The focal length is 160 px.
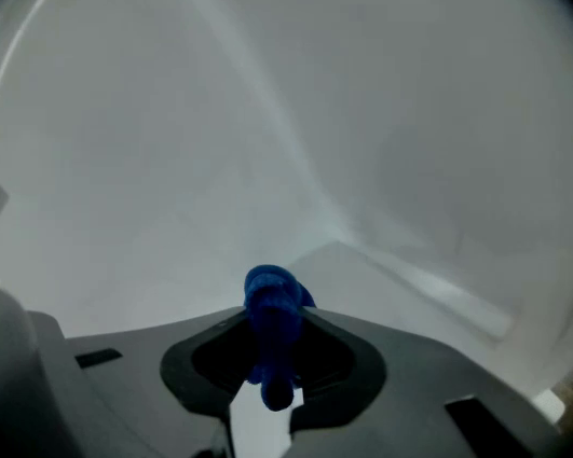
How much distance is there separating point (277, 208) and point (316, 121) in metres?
0.09

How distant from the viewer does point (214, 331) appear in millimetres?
64

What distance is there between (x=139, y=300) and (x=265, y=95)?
0.27 metres

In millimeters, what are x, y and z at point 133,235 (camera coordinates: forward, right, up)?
(141, -172, -8)

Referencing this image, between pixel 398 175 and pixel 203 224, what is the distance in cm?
20.5

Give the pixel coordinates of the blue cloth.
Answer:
(268, 292)

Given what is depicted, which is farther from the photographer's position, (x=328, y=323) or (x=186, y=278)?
(x=186, y=278)

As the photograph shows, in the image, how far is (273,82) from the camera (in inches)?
5.07

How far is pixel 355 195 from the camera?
0.16 meters

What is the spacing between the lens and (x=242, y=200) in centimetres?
15.3

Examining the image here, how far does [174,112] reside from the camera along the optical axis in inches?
4.99

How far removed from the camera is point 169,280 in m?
0.16

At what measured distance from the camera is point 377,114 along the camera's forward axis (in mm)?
125

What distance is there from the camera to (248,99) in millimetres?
134

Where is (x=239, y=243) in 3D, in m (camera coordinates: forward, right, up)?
(0.160, -0.048, -0.014)

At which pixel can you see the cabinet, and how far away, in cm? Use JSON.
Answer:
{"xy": [204, 114], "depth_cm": 13.2}

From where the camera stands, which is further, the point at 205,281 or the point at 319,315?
the point at 205,281

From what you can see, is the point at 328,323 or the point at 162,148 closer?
the point at 328,323

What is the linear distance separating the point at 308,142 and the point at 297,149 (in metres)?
0.01
